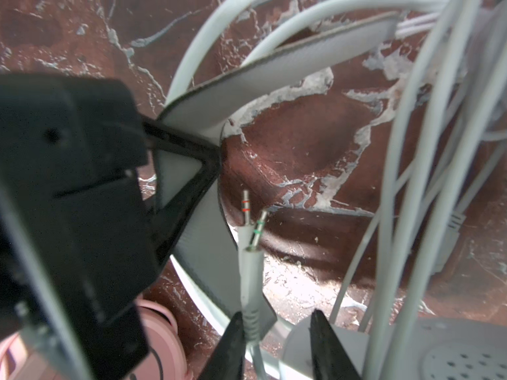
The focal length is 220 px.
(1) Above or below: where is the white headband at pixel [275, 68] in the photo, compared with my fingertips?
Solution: above
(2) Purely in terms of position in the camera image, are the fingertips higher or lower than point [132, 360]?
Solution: higher
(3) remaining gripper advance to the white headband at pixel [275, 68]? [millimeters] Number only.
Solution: 34
